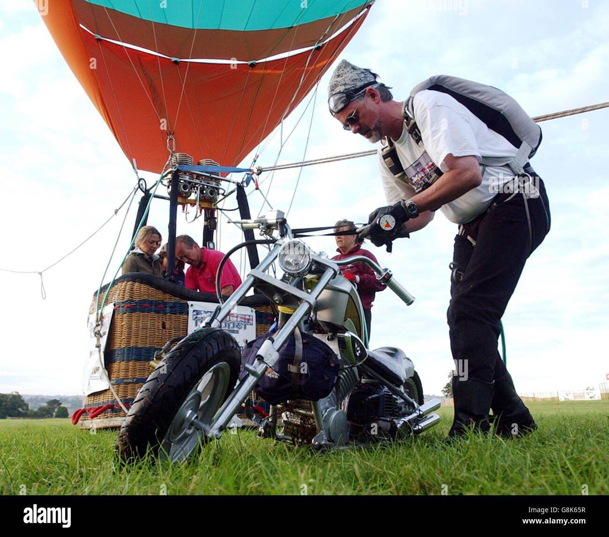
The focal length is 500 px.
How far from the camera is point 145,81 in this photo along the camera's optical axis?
674 centimetres

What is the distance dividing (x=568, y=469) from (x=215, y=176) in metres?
4.13

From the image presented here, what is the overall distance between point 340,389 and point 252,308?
7.11 feet

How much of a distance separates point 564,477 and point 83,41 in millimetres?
5992

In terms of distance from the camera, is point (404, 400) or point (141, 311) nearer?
point (404, 400)

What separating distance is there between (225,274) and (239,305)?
1.28 ft

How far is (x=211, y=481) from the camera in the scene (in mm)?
1268

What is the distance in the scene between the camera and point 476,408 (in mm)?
1969

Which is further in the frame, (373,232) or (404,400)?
(404,400)

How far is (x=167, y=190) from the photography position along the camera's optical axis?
4.89 metres

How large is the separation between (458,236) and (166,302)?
2370mm

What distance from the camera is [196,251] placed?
4.21 m

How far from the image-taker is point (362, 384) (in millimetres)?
2297

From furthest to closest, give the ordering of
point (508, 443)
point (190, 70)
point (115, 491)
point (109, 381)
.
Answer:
point (190, 70) > point (109, 381) > point (508, 443) > point (115, 491)

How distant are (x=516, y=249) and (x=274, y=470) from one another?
130 cm

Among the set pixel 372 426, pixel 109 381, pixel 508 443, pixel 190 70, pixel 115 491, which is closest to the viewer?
pixel 115 491

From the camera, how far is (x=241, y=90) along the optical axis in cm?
729

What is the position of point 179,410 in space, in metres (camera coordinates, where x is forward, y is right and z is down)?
(1.46, -0.37, 0.42)

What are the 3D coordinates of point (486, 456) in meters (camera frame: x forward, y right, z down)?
(1.44, 0.52, 0.54)

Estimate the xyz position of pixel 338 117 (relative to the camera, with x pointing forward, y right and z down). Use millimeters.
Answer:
(2170, 149, -654)

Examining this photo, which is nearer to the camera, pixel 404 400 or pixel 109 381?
pixel 404 400

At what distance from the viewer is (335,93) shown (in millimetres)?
2143

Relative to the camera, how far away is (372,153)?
5590 millimetres
